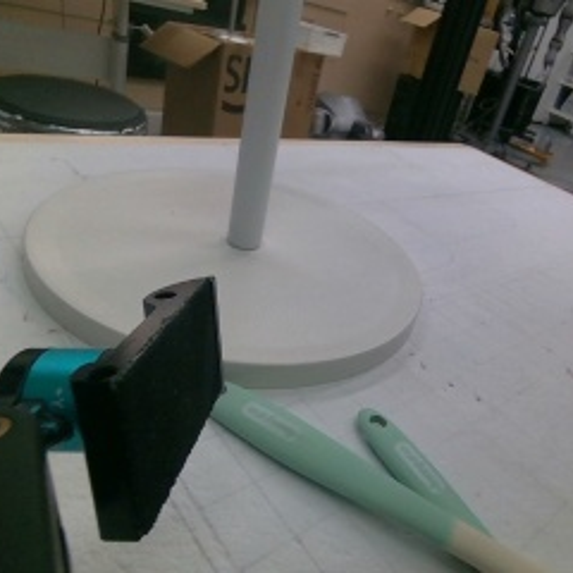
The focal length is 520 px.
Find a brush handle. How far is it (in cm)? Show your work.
Location: (251, 416)
Opposite edges: (363, 506), (383, 474)
Span in the image = sqrt((383 - 363)**2 + (506 - 474)**2) = 38 px
True span ~ 1.3 cm
Distance from the camera = focal length * true span / span in the image = 520 * 1.3 / 38 = 17.8 cm
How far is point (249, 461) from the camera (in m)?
0.18
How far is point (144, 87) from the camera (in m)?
2.35
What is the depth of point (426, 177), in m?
0.54
